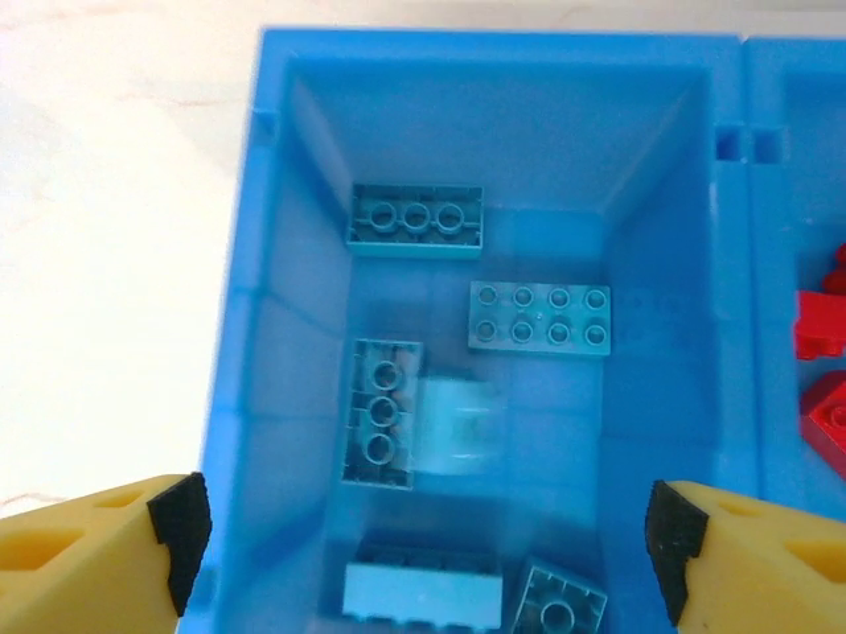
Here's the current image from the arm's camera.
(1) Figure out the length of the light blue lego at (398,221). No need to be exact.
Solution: 6cm
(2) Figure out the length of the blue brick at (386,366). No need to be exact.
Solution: 6cm
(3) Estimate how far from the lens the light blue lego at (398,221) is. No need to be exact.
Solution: 25cm
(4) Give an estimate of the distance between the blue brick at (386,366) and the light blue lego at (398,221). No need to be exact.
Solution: 7cm
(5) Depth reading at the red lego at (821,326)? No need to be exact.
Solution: 21cm
